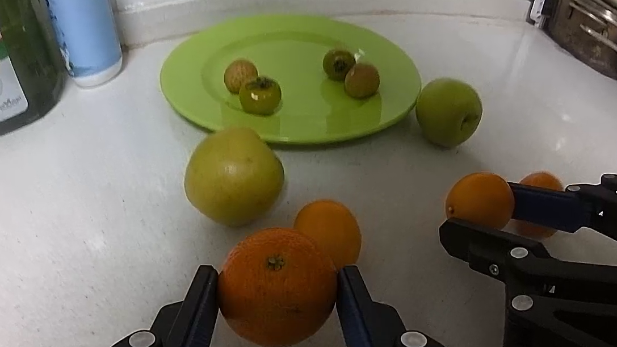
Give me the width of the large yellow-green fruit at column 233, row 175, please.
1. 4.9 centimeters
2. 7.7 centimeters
1

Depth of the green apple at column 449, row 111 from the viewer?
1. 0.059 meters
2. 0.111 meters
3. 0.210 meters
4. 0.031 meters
3

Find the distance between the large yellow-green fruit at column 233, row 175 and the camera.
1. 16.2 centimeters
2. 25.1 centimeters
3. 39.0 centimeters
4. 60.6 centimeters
1

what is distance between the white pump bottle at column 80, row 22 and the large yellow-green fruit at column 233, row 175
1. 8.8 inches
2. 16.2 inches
1

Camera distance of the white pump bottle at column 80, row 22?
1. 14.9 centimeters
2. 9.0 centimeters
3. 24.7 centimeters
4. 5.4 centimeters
3

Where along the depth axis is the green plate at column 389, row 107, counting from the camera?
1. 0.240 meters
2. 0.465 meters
1

